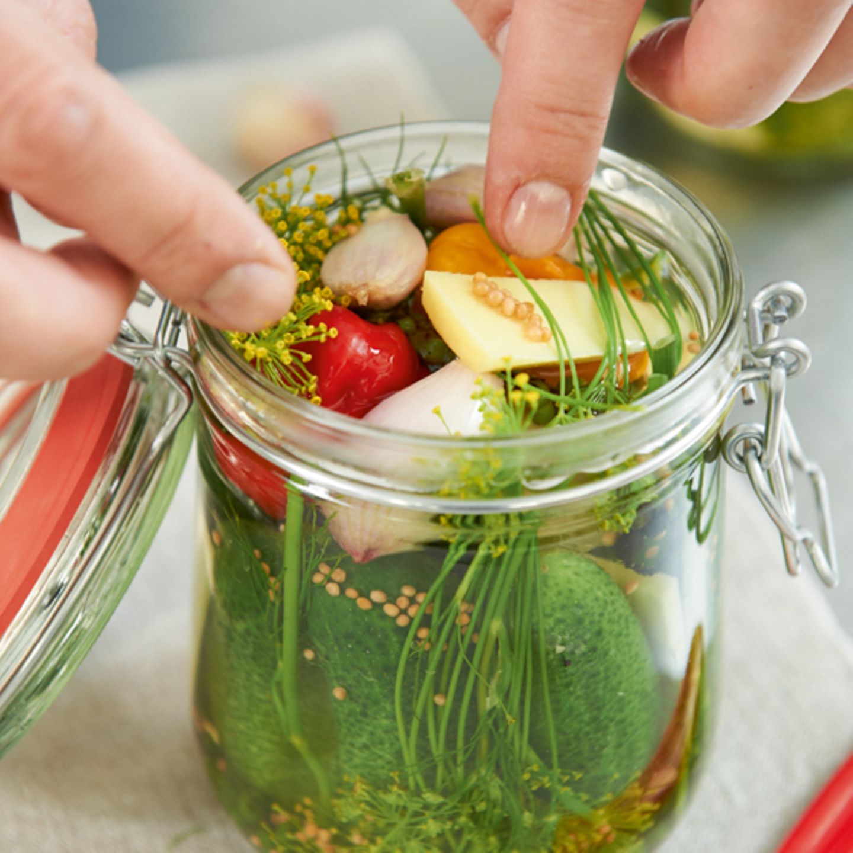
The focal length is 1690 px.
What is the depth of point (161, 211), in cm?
23.0
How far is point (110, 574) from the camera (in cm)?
29.2
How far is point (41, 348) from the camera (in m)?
0.23
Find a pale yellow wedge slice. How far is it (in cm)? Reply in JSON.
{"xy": [510, 334], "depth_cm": 27.4}
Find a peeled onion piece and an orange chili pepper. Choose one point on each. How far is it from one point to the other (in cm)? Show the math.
Peeled onion piece: at (401, 416), depth ≈ 27.0 cm
Orange chili pepper: at (486, 257), depth ≈ 29.5 cm
Offset across the image ≈ 3.1 cm
Depth offset = 29.5 - 27.0 = 2.5 cm
Straight-line distance = sqrt(offset across the image^2 + depth offset^2) = sqrt(3.1^2 + 2.5^2) = 4.0 cm
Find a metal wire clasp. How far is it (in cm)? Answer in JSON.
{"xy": [779, 432], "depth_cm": 29.0}
